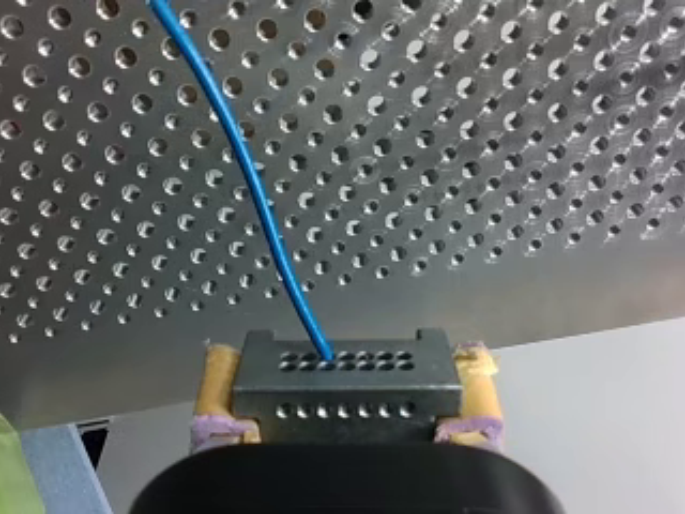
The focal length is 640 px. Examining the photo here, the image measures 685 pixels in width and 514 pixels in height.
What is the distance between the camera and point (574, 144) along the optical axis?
0.301 metres

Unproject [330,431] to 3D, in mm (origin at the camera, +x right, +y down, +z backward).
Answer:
(-2, 31, -113)

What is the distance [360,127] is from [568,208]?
11.3 centimetres

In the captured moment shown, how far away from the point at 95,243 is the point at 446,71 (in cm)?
18.3

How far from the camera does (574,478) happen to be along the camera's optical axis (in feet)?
2.608

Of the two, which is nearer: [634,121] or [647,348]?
[634,121]

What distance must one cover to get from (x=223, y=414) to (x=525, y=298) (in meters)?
0.266

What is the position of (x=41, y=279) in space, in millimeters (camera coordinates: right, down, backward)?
(-152, 11, -327)

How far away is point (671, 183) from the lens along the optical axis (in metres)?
0.317

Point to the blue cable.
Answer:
[251,183]

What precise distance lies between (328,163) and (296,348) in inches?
7.35

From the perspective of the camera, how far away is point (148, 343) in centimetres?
34.8

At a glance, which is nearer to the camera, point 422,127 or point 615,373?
point 422,127

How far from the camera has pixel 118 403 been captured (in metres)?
0.370

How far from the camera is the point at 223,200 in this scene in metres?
0.305

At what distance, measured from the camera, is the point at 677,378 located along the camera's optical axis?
0.857m

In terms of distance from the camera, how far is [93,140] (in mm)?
285

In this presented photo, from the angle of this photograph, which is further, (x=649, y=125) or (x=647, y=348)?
(x=647, y=348)
